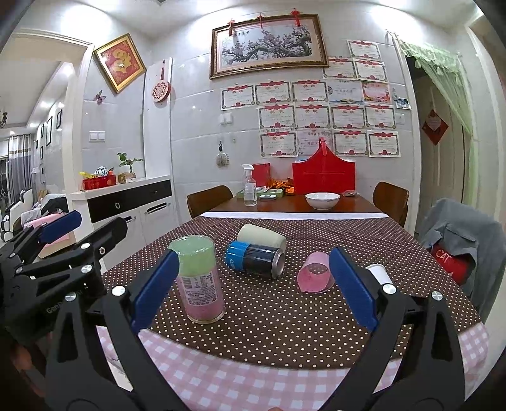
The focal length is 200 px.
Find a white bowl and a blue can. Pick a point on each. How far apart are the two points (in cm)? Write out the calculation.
White bowl: at (318, 200), depth ≈ 82.7 cm
Blue can: at (264, 261), depth ≈ 35.8 cm
Difference in the image plane ≈ 28.5 cm
Depth difference = 82.7 − 35.8 = 46.9 cm
Total distance = √(difference in the image plane² + depth difference²) = √(28.5² + 46.9²) = 54.9 cm
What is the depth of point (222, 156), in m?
1.539
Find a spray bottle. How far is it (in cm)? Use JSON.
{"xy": [250, 184], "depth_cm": 101.9}
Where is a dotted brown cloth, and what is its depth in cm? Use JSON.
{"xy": [276, 324], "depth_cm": 24.9}
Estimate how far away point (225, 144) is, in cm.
151.4
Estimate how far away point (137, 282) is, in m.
0.075
